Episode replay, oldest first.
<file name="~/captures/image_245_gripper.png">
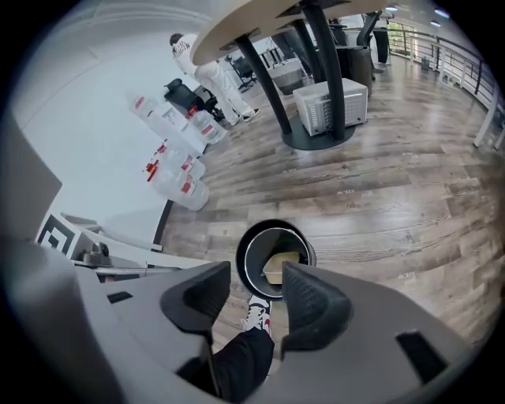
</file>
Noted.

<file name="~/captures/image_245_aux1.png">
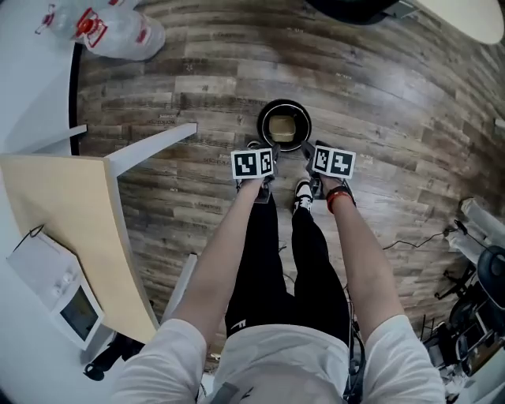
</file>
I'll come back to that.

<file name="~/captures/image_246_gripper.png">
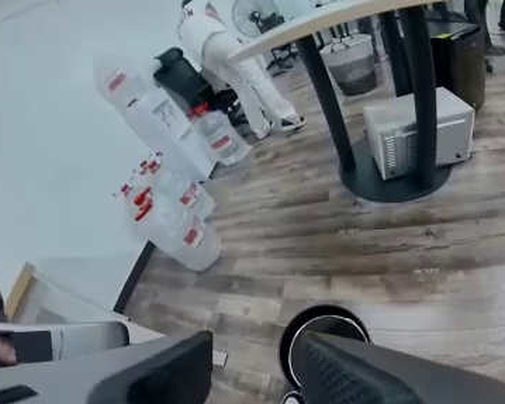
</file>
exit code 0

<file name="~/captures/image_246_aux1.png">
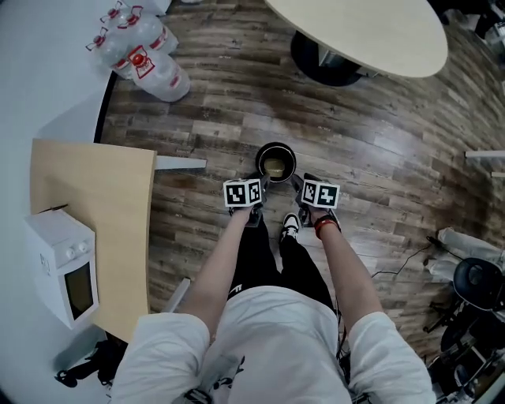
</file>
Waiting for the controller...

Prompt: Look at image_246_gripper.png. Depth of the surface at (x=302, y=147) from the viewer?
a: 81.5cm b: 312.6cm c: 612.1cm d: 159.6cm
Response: d

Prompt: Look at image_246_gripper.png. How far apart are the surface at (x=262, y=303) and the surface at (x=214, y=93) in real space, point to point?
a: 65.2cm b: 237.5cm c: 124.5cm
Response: b

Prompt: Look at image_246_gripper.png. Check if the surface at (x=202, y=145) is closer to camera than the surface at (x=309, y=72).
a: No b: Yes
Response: a

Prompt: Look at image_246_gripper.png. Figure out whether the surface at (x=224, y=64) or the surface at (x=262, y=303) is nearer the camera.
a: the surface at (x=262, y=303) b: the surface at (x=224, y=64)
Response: a

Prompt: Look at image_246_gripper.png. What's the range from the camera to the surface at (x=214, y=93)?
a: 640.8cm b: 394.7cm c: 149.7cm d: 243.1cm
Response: d

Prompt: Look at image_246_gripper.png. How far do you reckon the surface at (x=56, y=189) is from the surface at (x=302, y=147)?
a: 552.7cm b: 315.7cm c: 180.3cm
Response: c

